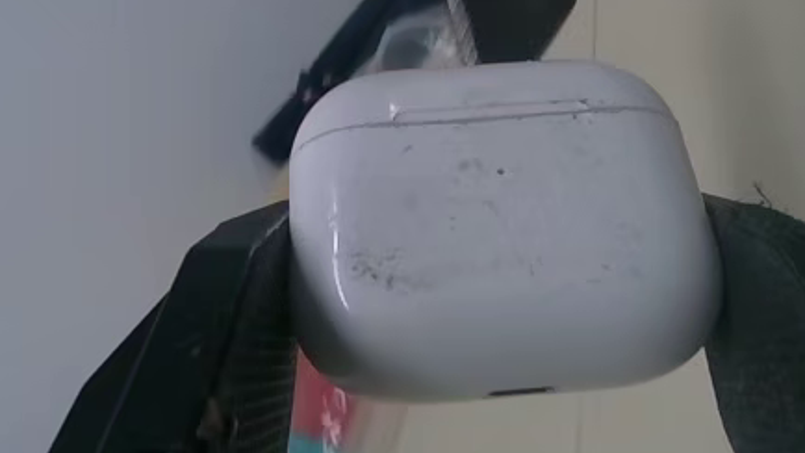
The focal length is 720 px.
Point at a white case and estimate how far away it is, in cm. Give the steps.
Location: (501, 227)
Opposite edges: (293, 244), (706, 216)
Apparent size = √((706 - 293)² + (244 - 216)²) = 414 px
Actual size ≈ 5.0 cm
Depth = focal length · actual size / apparent size = 720 · 5.0 / 414 = 8.7 cm
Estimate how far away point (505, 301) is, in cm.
8.0
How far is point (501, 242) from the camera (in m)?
0.082
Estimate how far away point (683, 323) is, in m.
0.082
